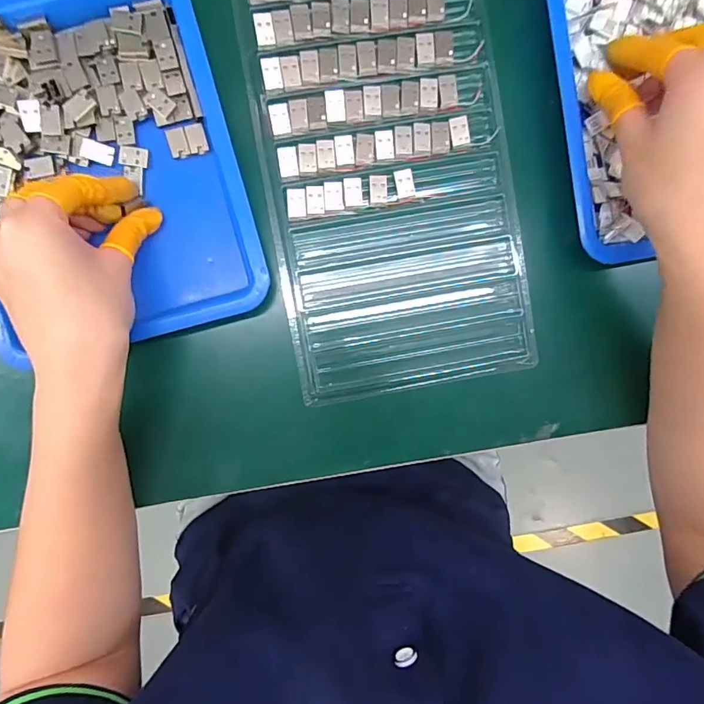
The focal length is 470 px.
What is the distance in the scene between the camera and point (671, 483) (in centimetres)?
31.8

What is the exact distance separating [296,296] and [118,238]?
112 mm

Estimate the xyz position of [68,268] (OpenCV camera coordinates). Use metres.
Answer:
(-0.142, -0.042, 0.236)

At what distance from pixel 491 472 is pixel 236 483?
0.31 meters

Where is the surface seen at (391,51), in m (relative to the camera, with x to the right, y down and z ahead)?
(0.026, -0.197, 0.310)

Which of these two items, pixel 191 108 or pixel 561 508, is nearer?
pixel 191 108

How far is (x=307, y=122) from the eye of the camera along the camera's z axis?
1.017 feet

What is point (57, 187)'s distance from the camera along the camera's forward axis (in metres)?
0.25

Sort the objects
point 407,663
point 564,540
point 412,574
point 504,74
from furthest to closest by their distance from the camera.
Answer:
1. point 564,540
2. point 504,74
3. point 412,574
4. point 407,663

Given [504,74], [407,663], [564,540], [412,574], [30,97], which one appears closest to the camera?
[407,663]

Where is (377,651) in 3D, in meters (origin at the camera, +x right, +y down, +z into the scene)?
(0.012, 0.140, 0.218)

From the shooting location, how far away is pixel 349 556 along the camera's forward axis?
0.930 feet

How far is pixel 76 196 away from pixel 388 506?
0.29 m

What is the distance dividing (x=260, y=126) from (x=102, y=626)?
33.1 cm

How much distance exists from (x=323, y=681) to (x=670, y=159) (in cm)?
30.9

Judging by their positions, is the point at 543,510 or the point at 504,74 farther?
the point at 543,510

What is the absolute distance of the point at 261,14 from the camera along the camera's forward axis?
0.30m

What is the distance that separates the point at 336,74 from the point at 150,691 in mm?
371

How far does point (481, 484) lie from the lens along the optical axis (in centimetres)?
49.4

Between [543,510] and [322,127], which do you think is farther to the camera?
[543,510]

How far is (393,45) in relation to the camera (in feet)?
1.02

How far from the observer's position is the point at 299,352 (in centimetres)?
32.1

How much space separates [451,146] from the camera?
1.040 ft
